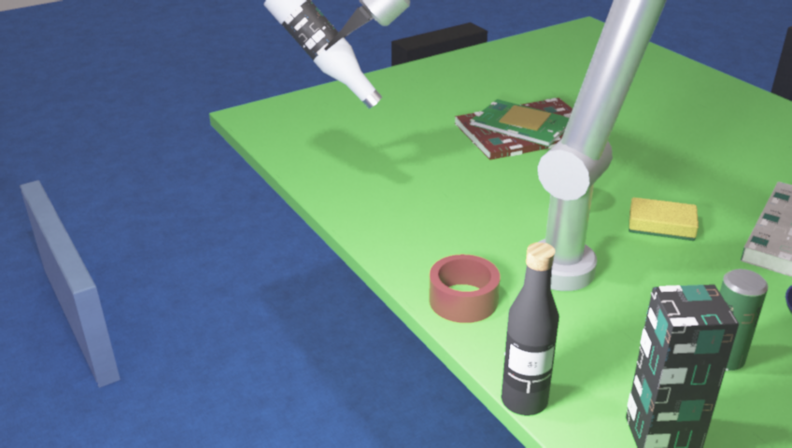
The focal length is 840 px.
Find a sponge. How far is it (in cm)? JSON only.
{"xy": [663, 219], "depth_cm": 134.7}
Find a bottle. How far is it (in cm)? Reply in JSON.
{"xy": [531, 337], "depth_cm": 96.4}
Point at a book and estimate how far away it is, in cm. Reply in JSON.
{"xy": [538, 136], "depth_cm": 159.2}
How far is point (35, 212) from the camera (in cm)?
238.3
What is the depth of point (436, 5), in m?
4.79
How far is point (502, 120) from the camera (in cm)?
164.2
